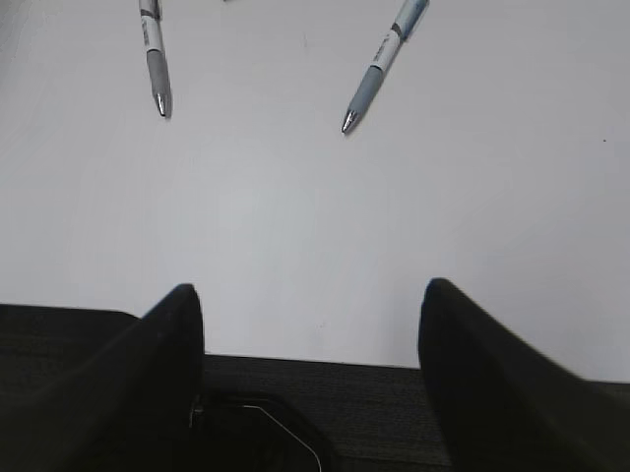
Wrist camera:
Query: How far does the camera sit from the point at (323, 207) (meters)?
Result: 0.332 m
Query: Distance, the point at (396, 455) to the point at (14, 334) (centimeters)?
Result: 84.2 cm
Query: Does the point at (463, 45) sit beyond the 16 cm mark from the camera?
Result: Yes
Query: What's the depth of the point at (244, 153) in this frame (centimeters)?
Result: 34.8 cm
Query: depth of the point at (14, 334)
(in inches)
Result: 41.4 in
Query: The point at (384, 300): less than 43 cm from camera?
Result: Yes
